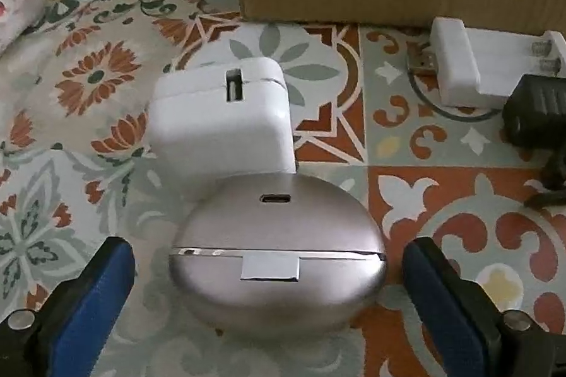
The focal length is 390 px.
the white charger block @ (216, 120) distance from viewpoint: 0.109 meters
width of the white charger block @ (216, 120): 0.042 meters
